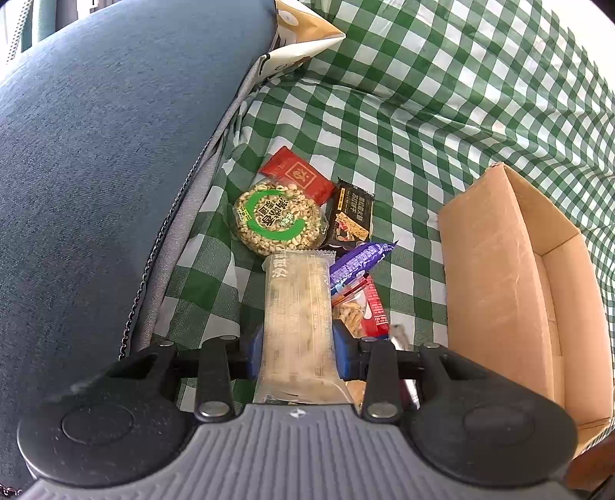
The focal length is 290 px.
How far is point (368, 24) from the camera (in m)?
0.324
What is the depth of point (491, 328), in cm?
23.4
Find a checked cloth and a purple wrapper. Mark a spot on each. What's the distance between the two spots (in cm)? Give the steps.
Checked cloth: pixel (430, 92), depth ≈ 40.1 cm
Purple wrapper: pixel (366, 255), depth ≈ 24.3 cm
Gap in the image plane ≈ 33.2 cm
Depth gap = 40.1 - 24.3 = 15.8 cm
Straight-line distance = sqrt(gap in the image plane^2 + depth gap^2) = sqrt(33.2^2 + 15.8^2) = 36.8 cm
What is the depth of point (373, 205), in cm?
34.8
